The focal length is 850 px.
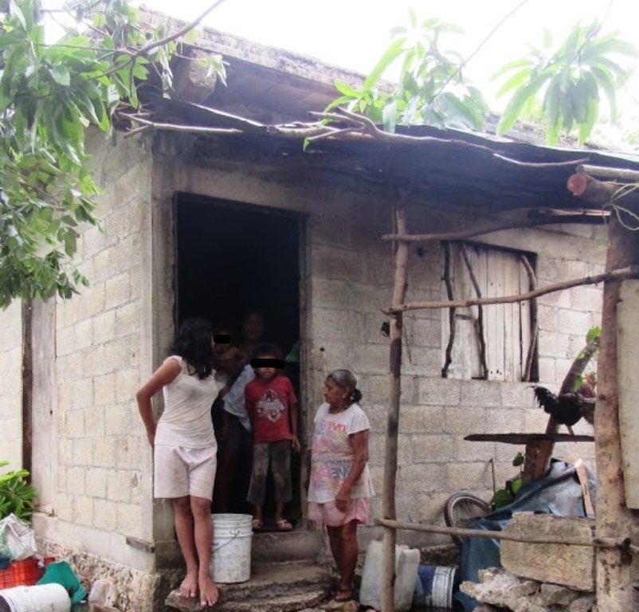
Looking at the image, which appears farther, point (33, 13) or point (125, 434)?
point (125, 434)

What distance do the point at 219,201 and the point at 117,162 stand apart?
0.95 meters

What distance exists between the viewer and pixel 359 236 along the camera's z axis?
21.6ft

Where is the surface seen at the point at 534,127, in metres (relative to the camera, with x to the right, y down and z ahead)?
(2.00, -1.66, 7.90)

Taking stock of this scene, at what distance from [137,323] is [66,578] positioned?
208cm

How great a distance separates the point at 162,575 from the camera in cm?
551

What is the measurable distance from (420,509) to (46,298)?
3.23 meters

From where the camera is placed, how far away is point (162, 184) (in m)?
5.85

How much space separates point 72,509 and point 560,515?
155 inches

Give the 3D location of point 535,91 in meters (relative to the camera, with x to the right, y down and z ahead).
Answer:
(0.99, -0.98, 3.88)

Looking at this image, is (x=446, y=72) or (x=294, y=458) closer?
(x=446, y=72)

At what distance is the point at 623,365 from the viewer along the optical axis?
13.7ft

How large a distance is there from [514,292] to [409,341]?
132 cm

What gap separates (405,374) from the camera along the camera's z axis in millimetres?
6684

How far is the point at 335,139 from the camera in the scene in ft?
16.2

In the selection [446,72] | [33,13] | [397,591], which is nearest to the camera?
[33,13]

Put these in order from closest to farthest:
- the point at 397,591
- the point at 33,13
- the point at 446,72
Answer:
1. the point at 33,13
2. the point at 446,72
3. the point at 397,591

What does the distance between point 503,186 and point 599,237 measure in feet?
9.51

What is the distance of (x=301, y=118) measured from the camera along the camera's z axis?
259 inches

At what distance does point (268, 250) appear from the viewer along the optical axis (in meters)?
8.66

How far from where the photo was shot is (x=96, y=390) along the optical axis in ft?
21.5

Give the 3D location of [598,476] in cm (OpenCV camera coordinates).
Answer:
(139, 85, 421)

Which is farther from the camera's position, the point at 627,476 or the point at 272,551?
the point at 272,551
